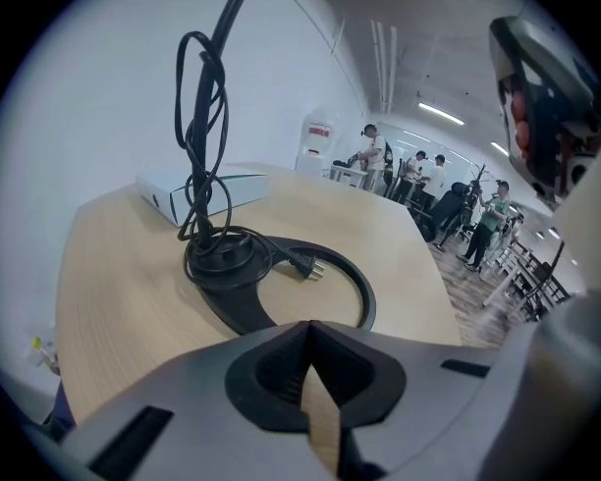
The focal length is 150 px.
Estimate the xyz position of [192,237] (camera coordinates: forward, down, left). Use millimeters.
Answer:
(138, -4, 113)

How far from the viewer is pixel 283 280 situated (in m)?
0.17

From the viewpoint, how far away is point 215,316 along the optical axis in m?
0.12

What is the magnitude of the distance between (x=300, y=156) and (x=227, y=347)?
1.66m

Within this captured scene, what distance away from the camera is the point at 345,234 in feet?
0.93

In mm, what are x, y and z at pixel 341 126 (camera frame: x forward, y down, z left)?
(2080, -1933, -663)

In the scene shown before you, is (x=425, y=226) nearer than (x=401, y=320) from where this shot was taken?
No

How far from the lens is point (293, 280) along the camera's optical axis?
168mm

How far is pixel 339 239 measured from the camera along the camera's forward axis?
26.5 centimetres

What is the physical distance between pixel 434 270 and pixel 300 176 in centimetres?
69.1

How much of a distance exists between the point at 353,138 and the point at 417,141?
8.014 feet

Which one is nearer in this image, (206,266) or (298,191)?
(206,266)

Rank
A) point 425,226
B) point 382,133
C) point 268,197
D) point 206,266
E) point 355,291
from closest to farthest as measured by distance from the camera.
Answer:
point 206,266 < point 355,291 < point 268,197 < point 425,226 < point 382,133

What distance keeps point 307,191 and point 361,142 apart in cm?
442.3

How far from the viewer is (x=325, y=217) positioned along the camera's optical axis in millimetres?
334

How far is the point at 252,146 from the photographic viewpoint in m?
0.91

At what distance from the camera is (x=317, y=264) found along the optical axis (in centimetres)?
18.3
